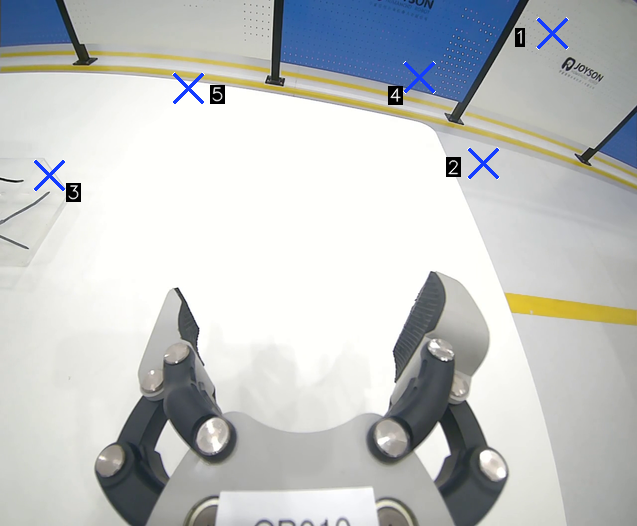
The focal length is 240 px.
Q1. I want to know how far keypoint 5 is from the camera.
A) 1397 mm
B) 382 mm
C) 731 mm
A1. B

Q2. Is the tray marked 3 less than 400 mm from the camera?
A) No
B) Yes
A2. B

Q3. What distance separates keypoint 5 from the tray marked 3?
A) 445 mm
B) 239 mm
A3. B

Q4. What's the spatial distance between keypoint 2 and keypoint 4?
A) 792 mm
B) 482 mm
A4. A

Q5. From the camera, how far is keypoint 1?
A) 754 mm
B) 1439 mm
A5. B

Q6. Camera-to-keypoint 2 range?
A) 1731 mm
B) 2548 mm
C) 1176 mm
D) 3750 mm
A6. A

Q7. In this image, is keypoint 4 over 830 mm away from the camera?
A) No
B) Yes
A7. B

